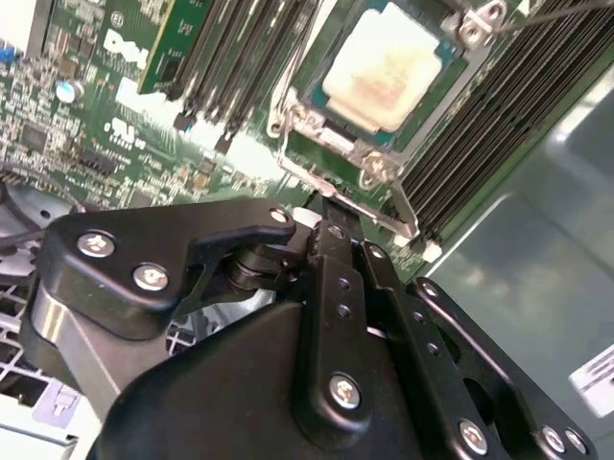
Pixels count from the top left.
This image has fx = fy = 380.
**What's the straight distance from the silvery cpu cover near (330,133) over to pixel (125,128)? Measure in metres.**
0.10 m

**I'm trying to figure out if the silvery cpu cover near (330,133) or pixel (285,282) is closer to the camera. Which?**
Pixel (285,282)

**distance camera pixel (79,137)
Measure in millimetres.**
189 mm

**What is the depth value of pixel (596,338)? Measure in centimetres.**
13 cm

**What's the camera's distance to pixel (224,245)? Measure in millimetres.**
96 mm

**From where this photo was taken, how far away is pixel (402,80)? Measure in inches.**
7 in

